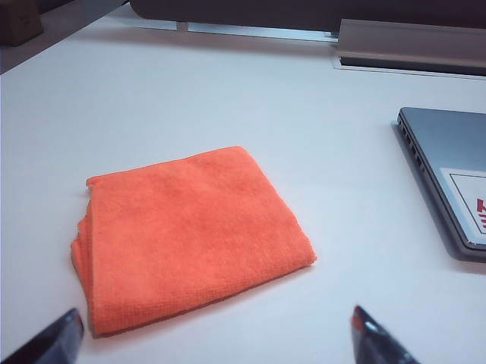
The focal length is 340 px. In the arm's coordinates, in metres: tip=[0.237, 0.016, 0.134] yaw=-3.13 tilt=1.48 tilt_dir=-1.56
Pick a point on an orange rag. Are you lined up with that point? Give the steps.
Orange rag: at (189, 235)
Where the gripper would land if it went straight down: below the picture
Offset right in the picture ~ -0.034 m
Offset up in the picture ~ 0.133 m
Picture right, in the arm's axes = (cos(yaw), sin(yaw)) = (cos(-3.13), sin(-3.13)) = (-1.000, -0.012)
Picture up, in the arm's axes = (-sin(yaw), cos(yaw)) = (0.012, -1.000)
Move = offset right * picture right + offset up * picture up = -0.034 * (-1.000, -0.012) + 0.133 * (0.012, -1.000) = (0.036, -0.133) m
Target = tip + move = (0.237, 0.016) + (0.036, -0.133) = (0.273, -0.117) m
Distance to move = sqrt(0.036**2 + (-0.133)**2) = 0.138 m
Lined up (within 0.02 m)? 0.138 >= 0.02, so no
